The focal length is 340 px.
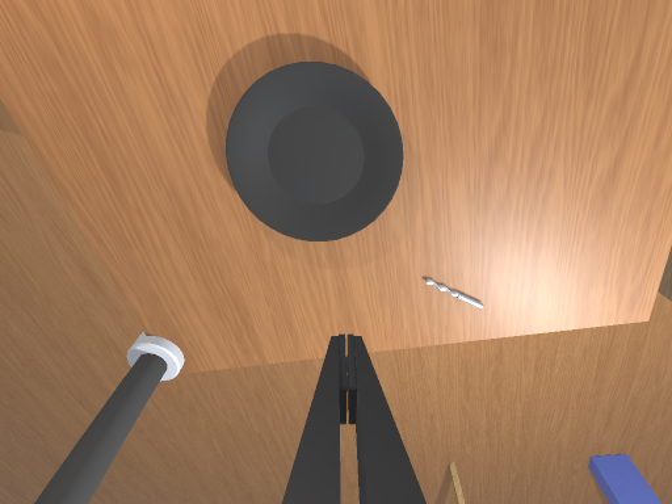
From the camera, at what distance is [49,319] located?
1.749 meters

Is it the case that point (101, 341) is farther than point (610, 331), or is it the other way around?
point (101, 341)

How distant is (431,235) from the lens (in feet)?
1.497

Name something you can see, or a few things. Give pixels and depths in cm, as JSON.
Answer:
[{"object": "plate", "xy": [314, 151], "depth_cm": 40.5}]

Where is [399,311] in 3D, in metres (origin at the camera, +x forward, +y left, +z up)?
(0.521, -0.099, -0.093)

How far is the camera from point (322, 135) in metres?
0.396

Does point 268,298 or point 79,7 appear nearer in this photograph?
point 79,7

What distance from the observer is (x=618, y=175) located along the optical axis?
40.6 centimetres

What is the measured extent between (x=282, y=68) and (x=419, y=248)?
0.278m

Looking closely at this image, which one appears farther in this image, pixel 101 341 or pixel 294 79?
pixel 101 341

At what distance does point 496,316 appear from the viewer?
517 millimetres

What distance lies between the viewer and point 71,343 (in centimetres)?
182.5

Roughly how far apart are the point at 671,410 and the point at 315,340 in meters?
2.411

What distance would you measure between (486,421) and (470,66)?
84.71 inches

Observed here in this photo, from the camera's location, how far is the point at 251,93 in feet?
1.181

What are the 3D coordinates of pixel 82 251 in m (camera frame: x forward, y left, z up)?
(1.537, 1.161, 0.003)

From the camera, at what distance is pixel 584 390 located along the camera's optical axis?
71.63 inches

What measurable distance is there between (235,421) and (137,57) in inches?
85.79
